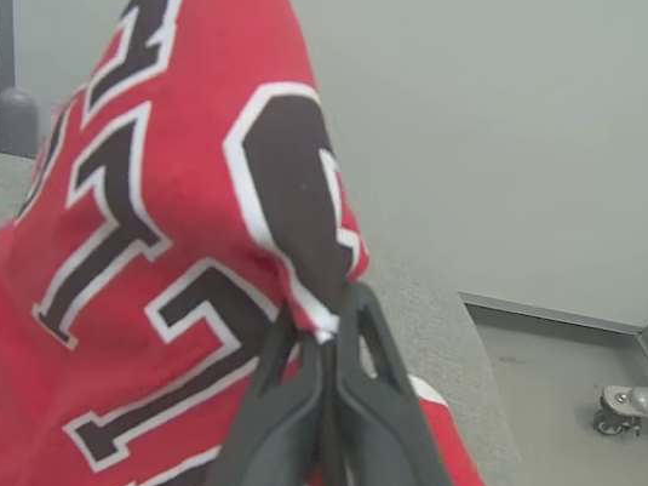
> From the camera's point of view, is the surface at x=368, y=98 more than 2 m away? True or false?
False
